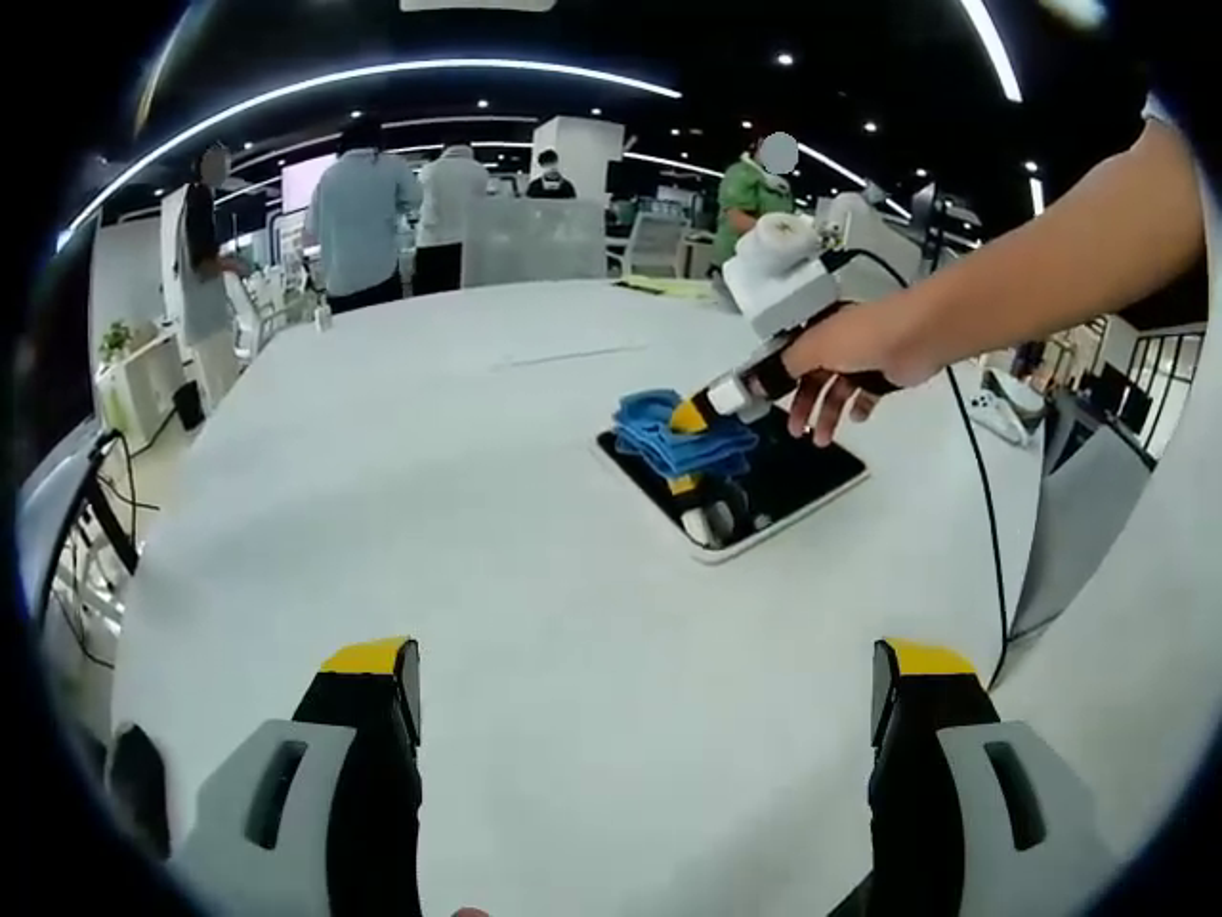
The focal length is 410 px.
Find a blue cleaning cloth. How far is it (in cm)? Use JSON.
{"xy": [718, 449], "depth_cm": 32.4}
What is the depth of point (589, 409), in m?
0.409
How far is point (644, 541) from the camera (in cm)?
26.6
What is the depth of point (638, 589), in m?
0.233
